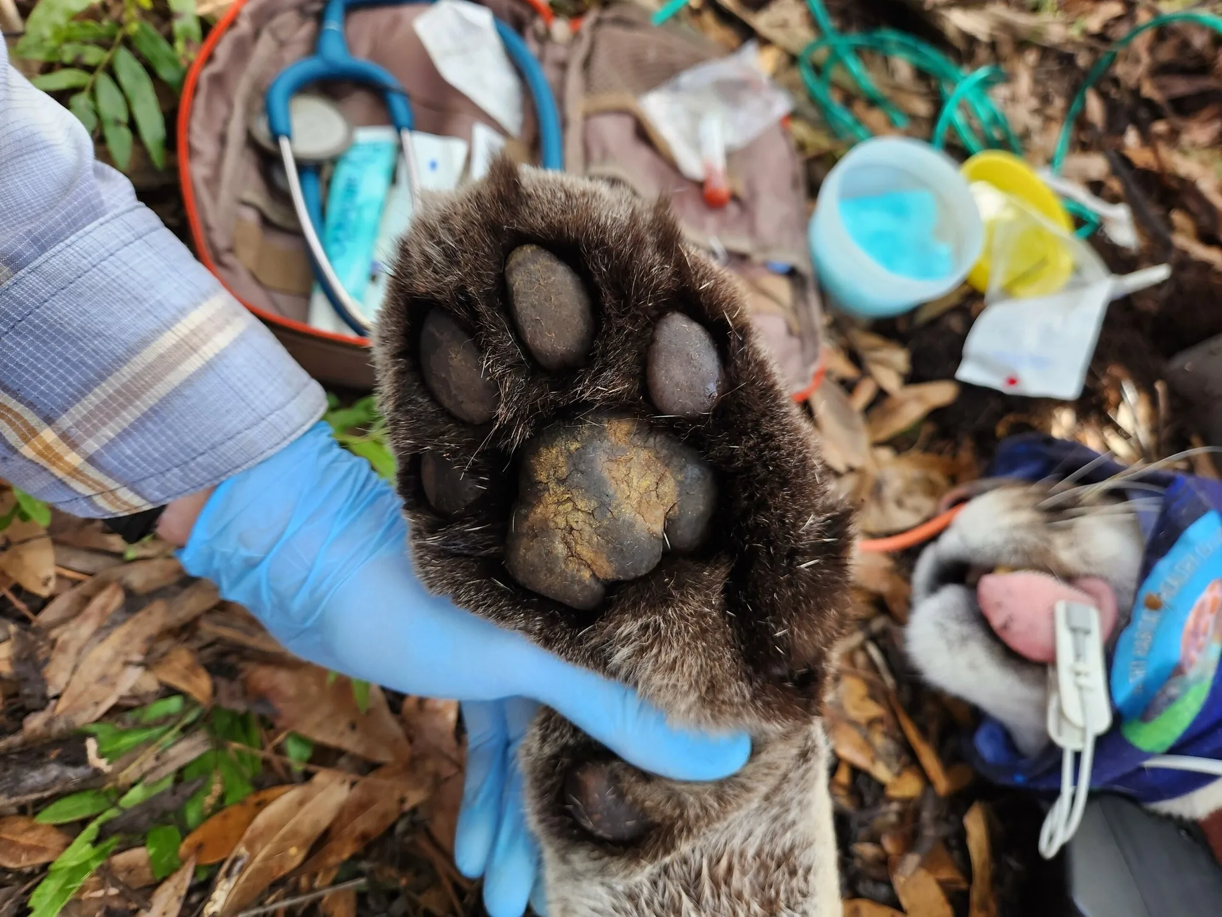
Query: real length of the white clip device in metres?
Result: 0.095 meters
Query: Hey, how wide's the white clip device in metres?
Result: 0.023 meters
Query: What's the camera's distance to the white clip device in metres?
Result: 0.311 meters
